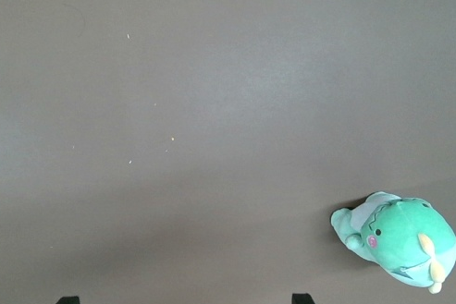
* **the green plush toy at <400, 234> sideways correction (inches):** right 9.5
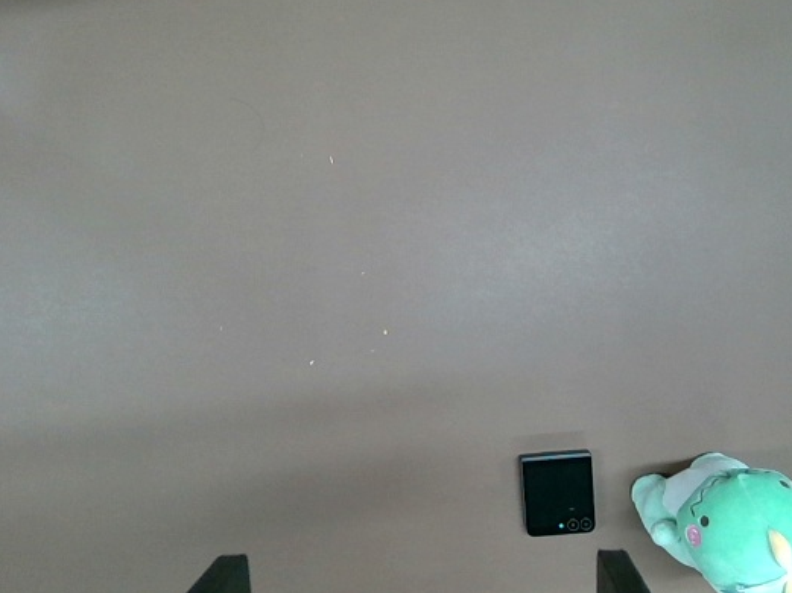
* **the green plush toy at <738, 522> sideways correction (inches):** right 8.5
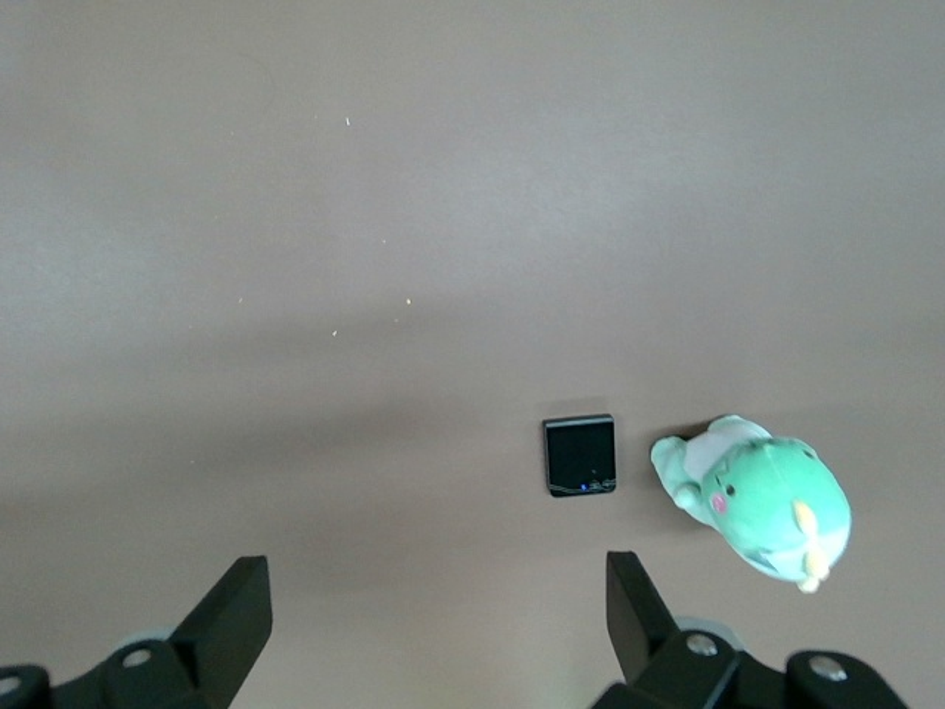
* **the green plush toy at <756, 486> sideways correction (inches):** right 9.0
